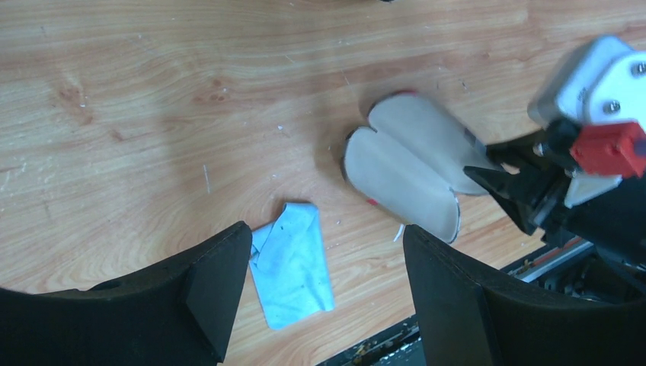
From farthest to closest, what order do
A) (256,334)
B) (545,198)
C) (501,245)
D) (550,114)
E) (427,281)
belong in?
(501,245)
(256,334)
(545,198)
(550,114)
(427,281)

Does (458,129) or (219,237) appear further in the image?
(458,129)

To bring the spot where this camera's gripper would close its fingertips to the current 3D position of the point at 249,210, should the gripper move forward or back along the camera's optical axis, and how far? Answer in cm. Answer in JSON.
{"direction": "forward", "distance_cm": 12.4}

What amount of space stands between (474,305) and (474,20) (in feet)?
1.12

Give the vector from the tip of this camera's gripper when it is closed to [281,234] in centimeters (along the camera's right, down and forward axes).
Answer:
(-3.9, 2.2, 13.0)

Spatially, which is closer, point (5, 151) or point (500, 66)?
point (5, 151)

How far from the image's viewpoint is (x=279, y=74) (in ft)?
0.86

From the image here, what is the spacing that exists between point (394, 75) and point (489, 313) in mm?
270

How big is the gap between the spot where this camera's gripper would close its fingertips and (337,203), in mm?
156

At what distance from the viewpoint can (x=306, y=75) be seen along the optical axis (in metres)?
0.27

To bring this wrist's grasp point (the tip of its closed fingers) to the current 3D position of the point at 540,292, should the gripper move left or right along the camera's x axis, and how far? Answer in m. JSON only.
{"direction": "right", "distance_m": 0.048}

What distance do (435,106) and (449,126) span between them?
25 millimetres

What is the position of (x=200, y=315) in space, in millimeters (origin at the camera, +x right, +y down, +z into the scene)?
(-36, 36, 91)

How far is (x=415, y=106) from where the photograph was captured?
30.9cm

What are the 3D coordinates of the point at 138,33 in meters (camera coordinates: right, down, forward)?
(-0.129, -0.103, 0.220)

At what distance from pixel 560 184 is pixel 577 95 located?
0.227 ft

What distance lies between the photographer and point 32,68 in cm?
20.2

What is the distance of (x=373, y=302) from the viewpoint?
34.4 centimetres

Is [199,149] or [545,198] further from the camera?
[199,149]

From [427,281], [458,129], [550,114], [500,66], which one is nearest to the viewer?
[427,281]

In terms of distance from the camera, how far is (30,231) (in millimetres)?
216

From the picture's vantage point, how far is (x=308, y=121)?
280mm

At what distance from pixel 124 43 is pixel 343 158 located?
0.592ft

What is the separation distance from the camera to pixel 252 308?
29.0cm

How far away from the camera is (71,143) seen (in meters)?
0.22

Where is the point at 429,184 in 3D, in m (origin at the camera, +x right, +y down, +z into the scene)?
(0.102, -0.001, 0.334)

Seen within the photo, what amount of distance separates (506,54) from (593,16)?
0.518 feet
